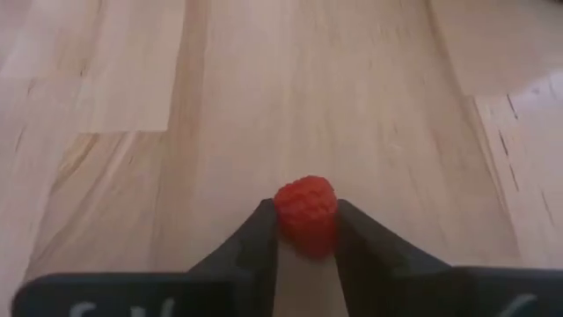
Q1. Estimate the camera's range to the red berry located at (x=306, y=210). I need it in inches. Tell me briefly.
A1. It's 3.8 inches away.

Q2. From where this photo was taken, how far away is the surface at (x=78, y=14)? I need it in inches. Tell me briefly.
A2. 6.4 inches, roughly.

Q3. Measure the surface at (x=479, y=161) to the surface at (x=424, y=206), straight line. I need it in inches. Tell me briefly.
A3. They're about 1.3 inches apart.

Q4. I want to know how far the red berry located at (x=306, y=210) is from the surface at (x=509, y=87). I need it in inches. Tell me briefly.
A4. 4.7 inches or so.

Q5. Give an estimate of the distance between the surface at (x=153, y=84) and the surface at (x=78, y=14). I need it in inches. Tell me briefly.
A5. It comes to 2.9 inches.

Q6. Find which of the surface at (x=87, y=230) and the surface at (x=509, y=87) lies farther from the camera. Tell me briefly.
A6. That would be the surface at (x=509, y=87).

